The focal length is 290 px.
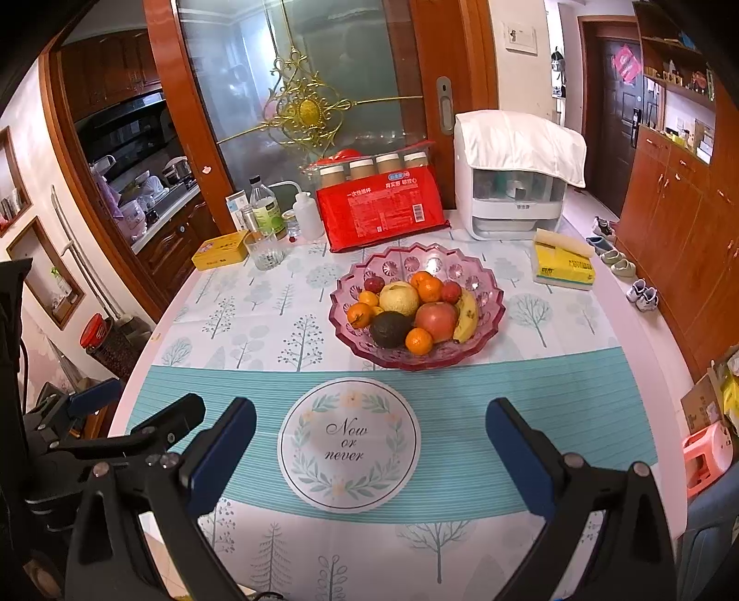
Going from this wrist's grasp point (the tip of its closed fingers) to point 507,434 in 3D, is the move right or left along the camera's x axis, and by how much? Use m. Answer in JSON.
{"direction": "right", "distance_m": 0.053}

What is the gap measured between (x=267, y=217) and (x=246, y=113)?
32.9cm

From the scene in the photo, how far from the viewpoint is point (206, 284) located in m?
0.688

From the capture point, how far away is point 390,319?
407mm

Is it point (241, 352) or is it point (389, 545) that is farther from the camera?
point (241, 352)

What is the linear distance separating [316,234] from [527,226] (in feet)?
1.791

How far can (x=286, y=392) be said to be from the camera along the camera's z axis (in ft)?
1.418

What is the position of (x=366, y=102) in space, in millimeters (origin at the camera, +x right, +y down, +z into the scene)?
(-12, -555, 574)

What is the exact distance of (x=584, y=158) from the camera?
40.7 cm

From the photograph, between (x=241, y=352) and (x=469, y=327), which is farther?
(x=241, y=352)

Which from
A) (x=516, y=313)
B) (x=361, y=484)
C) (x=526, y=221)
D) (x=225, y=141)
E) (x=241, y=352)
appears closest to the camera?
(x=361, y=484)

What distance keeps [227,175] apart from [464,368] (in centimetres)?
84.2

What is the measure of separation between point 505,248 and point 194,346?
741 mm

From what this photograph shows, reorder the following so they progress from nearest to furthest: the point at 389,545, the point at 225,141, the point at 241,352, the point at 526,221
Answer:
the point at 389,545 < the point at 241,352 < the point at 526,221 < the point at 225,141

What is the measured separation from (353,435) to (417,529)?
0.520 ft

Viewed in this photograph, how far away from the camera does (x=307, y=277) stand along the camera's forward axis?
24.57 inches

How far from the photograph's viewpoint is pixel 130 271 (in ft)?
3.295

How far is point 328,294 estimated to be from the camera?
57.3 cm

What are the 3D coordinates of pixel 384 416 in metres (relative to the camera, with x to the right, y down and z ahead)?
(0.020, 0.140, 0.383)

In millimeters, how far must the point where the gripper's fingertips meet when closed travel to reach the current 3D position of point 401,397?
285

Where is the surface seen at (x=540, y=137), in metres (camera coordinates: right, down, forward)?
(0.347, -0.369, 0.411)

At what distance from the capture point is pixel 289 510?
0.996 ft

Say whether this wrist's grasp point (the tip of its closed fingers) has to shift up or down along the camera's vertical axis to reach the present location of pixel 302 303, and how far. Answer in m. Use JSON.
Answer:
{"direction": "up", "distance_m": 0.066}

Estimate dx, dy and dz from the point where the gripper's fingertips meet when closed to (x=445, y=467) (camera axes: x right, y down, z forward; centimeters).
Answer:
(9.5, 15.7, 19.0)

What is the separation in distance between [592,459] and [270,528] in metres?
0.457

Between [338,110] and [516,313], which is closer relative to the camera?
[516,313]

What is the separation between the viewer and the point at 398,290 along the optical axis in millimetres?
454
